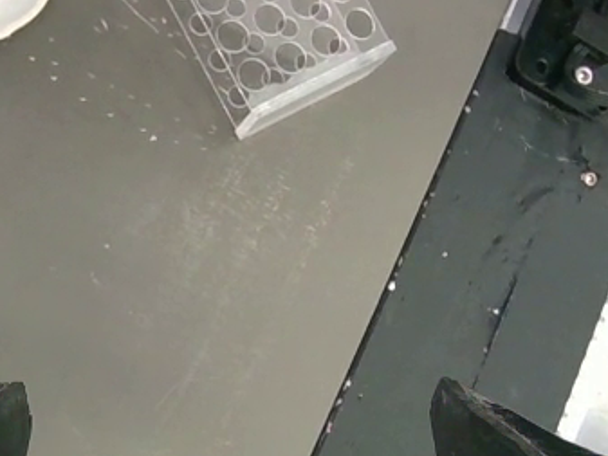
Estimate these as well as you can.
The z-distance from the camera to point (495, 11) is 40.1 centimetres.
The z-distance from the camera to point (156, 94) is 33.3 centimetres.
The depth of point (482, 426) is 12.0 centimetres.
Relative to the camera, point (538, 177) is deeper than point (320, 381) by 5.4 centimetres.
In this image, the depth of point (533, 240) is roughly 38.6 centimetres.
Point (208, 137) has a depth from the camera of 33.9 centimetres.
